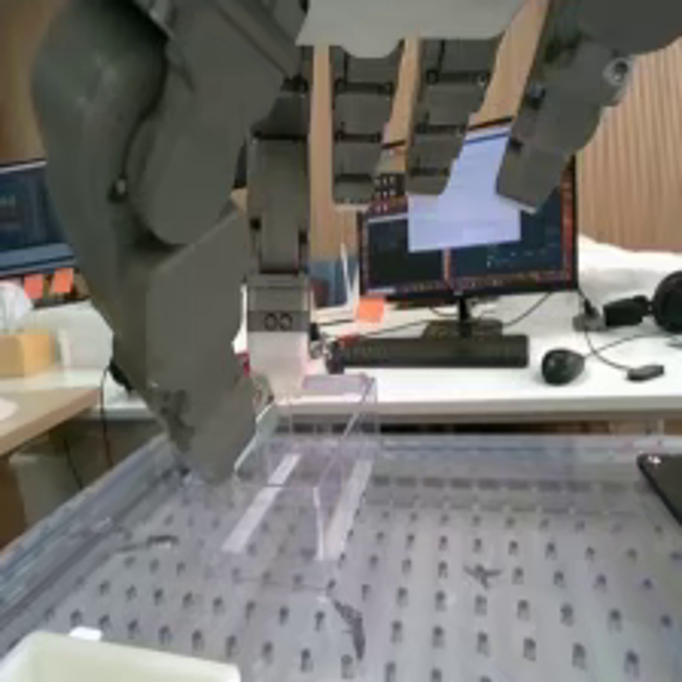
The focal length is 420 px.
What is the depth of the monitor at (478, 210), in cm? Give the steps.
Physical span ≈ 50.5 cm
Edge pixels: (367, 215), (573, 207)
Span in pixels = √((573 - 367)² + (215 - 207)²) = 206 px
Distance = focal length · physical span / span in pixels = 420 · 50.5 / 206 = 103.0 cm
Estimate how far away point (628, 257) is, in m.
1.00
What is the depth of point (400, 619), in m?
0.25
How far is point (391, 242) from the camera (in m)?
1.13
